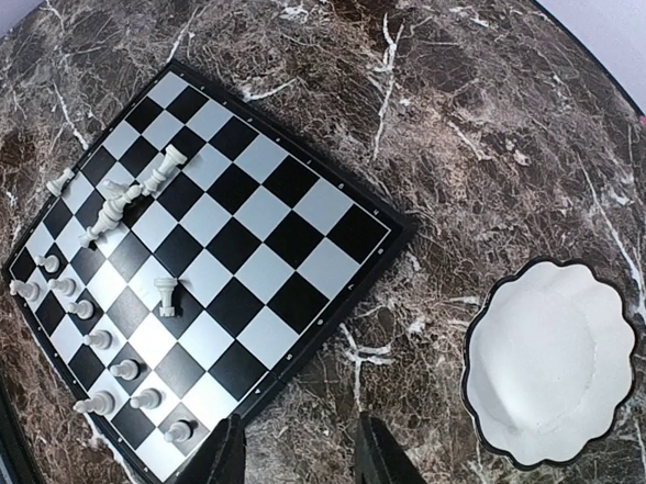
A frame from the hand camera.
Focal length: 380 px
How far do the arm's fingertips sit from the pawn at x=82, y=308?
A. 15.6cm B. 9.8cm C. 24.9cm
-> C
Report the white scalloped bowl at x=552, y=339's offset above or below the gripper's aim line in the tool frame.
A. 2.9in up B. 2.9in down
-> B
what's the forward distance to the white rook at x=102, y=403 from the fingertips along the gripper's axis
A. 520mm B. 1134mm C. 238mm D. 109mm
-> D
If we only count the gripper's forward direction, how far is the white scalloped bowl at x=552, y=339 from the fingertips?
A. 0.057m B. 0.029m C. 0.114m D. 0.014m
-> C
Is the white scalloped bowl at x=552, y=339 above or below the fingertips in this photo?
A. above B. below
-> A
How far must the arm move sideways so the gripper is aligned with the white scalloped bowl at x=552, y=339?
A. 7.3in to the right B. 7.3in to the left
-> A
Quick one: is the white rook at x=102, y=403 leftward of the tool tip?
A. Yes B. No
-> A
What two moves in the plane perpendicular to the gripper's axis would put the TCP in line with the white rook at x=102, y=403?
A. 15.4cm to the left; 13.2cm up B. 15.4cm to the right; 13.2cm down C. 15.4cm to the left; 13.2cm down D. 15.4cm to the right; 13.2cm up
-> C
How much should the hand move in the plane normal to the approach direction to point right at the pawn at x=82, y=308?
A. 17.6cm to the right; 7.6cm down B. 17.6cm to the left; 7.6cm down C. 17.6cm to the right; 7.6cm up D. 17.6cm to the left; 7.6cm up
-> B
